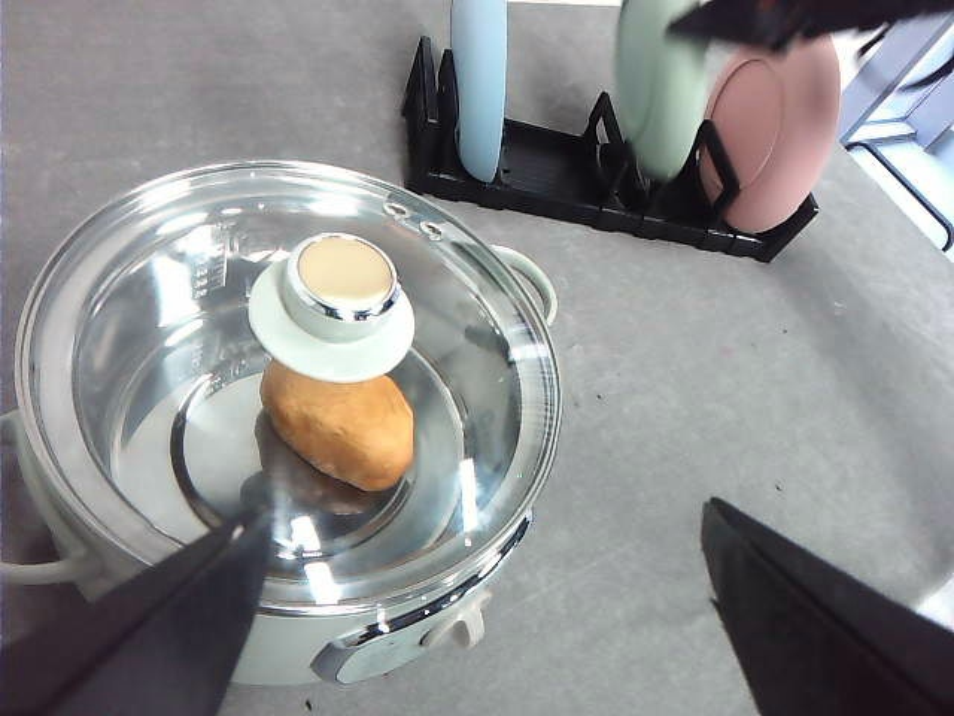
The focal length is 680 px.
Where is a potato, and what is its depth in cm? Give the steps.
Position in the image: (339, 427)
Opposite edges: (270, 418), (413, 439)
Size in pixels = √((413 - 270)² + (439 - 418)²) = 145 px
True size ≈ 7.6 cm
Distance = focal length · true size / size in pixels = 680 · 7.6 / 145 = 35.6 cm
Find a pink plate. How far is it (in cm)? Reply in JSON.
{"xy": [763, 136], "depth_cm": 63.8}
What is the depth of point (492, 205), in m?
0.64
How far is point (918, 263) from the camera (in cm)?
86.6
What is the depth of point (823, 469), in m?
0.60
